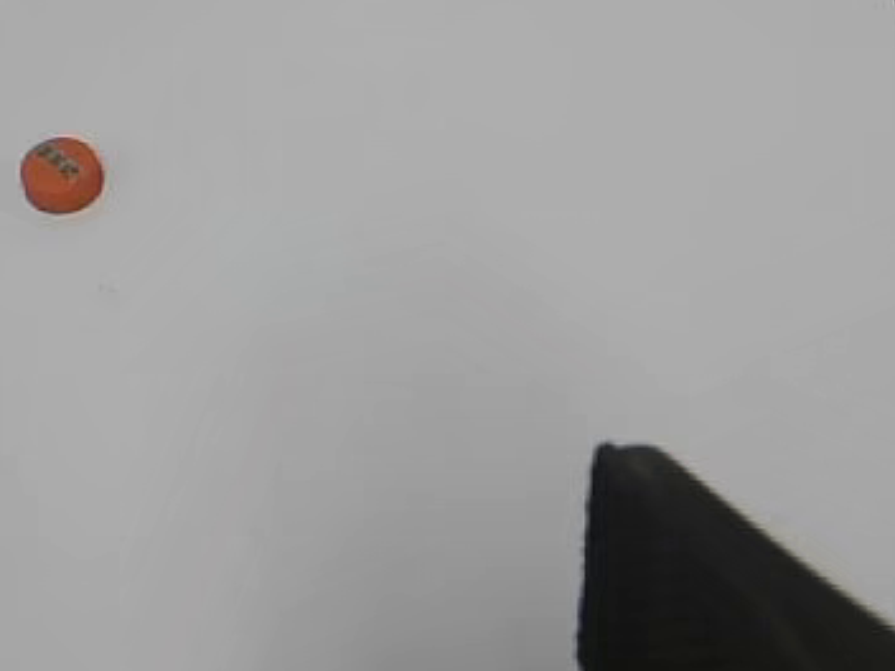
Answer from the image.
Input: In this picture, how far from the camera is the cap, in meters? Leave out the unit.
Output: 0.462
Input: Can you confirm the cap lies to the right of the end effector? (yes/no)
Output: no
